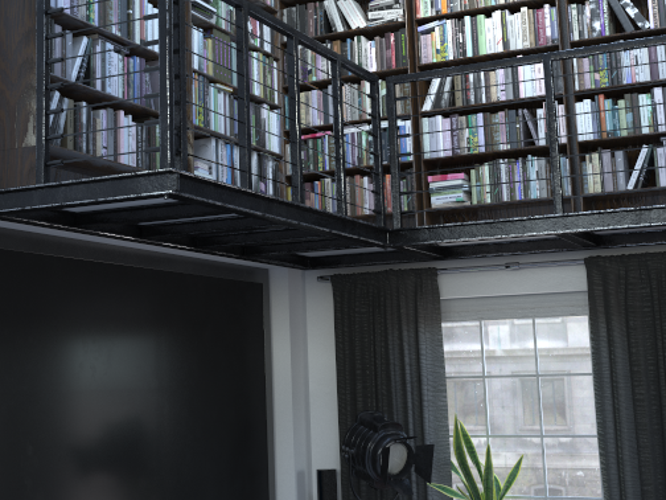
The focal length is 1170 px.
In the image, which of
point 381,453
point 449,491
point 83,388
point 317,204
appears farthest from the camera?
point 317,204

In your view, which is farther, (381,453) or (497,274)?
(497,274)

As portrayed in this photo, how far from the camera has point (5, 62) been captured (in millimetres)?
4700

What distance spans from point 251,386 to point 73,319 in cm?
180

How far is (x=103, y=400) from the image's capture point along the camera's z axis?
18.3ft

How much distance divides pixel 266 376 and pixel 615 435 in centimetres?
202

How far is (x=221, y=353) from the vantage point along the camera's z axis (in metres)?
6.65

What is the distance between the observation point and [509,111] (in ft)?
22.2

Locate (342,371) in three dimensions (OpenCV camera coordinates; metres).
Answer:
(0.05, 0.73, 7.24)

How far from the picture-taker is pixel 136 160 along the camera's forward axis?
529cm

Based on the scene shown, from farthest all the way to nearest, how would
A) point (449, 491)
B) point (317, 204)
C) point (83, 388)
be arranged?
point (317, 204)
point (449, 491)
point (83, 388)

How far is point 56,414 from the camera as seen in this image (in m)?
5.22

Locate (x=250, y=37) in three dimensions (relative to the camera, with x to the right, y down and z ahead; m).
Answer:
(-0.46, -1.19, 6.47)

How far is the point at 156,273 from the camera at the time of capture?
19.9ft

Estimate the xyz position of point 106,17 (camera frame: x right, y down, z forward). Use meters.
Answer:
(-1.01, -1.03, 5.12)

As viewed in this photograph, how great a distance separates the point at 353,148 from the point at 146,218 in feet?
7.81

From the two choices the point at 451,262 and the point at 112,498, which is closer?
the point at 112,498

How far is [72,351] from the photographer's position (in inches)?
211

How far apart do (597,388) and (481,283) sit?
2.91 ft

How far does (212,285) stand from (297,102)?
162 cm

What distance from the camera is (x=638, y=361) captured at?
6.52 m

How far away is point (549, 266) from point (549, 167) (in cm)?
60

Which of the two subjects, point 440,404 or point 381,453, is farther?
point 440,404
